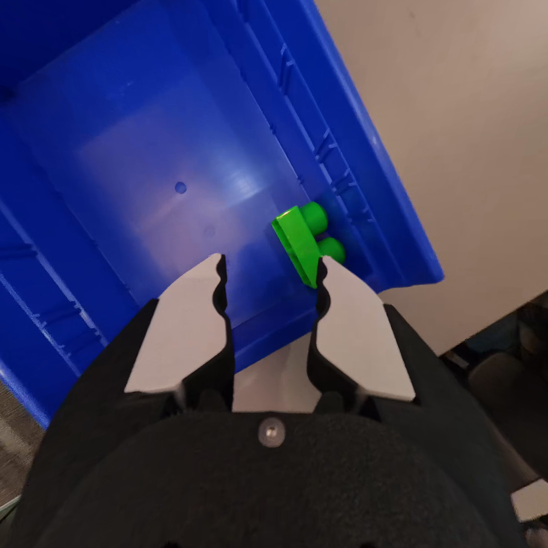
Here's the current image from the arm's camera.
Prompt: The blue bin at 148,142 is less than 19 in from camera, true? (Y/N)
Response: Y

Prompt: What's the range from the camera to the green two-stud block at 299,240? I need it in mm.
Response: about 172 mm

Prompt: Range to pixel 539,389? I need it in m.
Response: about 0.295 m

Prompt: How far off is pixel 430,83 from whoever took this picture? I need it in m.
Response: about 0.192 m

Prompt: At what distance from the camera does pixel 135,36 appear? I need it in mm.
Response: about 179 mm

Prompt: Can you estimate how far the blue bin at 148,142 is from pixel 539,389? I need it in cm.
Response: about 52.5 cm

